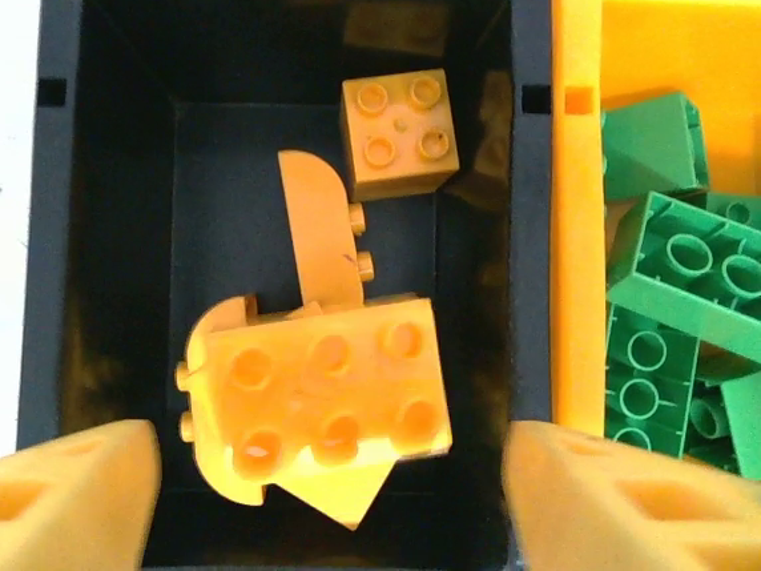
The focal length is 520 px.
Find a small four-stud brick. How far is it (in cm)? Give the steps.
Pixel: (398, 133)
Opposite edges: (346, 142), (453, 128)
Size in the image = √((453 - 346)² + (142 - 128)²) = 108 px
Real size ≈ 3.3 cm
Distance = focal length · real size / size in the image = 520 · 3.3 / 108 = 15.9 cm
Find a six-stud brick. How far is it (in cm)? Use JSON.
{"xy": [323, 391], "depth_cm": 12.6}
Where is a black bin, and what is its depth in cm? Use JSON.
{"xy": [111, 266], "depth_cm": 14.2}
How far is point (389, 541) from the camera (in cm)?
16.1
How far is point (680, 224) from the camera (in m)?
0.15
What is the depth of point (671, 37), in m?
0.14
